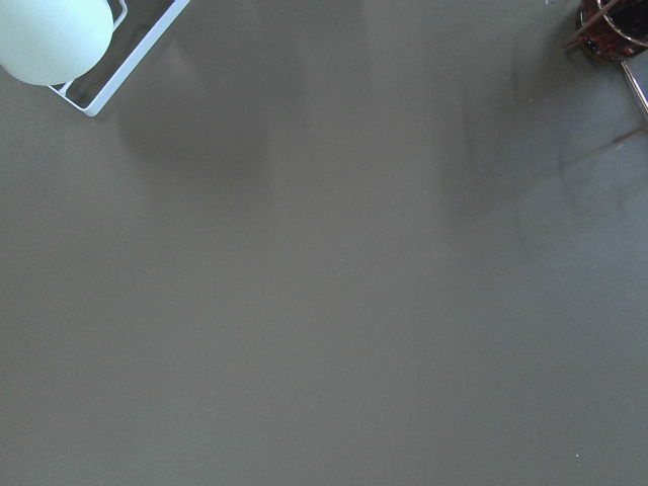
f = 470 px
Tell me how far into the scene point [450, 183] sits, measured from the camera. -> ~380 millimetres.
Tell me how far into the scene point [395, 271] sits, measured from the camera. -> ~374 millimetres.
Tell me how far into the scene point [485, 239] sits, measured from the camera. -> ~378 millimetres.
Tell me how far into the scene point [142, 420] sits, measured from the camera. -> ~359 millimetres.
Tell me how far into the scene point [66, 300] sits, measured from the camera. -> ~364 millimetres.
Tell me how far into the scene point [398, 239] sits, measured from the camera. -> ~376 millimetres.
